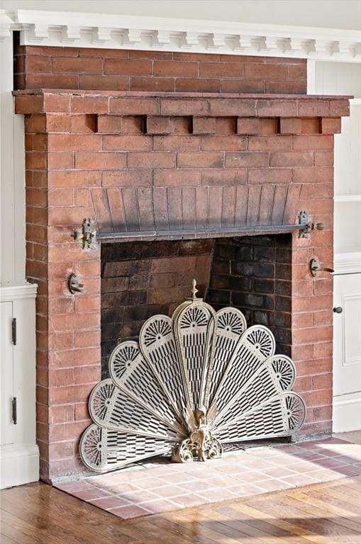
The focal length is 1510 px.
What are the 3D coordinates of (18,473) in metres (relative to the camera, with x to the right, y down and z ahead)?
(-0.75, 0.93, 7.01)

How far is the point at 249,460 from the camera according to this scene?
7539 mm

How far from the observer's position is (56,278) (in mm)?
6911

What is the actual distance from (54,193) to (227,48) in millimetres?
1276

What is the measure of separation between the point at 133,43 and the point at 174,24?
21 cm

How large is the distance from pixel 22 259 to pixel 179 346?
0.93 metres

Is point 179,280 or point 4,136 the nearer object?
point 4,136

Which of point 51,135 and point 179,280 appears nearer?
point 51,135

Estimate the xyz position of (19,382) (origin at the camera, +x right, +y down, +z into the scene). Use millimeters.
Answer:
(-745, 510, 7002)

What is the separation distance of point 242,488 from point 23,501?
1.00m

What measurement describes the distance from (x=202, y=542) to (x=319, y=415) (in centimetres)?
230

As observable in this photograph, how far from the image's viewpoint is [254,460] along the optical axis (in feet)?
24.7

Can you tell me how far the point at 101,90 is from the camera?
7.00m

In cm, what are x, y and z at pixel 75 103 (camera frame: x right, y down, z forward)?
(-47, -75, 677)

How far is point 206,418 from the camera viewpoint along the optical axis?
7.54 m

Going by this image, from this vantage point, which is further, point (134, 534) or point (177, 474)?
point (177, 474)

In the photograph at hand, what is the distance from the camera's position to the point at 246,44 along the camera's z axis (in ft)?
24.6

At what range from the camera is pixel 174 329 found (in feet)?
24.3

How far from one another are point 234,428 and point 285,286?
0.81 metres

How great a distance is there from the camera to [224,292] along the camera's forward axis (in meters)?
8.46

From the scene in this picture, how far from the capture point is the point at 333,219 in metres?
8.26
